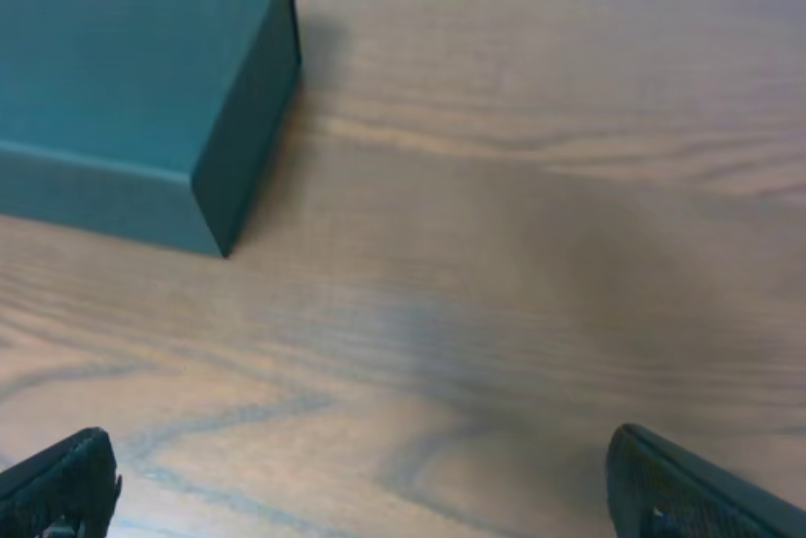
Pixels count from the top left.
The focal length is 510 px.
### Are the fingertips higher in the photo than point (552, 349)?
No.

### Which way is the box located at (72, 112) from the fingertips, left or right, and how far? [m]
From here, 0.149 m left.

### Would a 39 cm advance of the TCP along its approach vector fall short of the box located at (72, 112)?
no

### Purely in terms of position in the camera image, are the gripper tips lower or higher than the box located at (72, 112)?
The gripper tips are lower in the camera image.

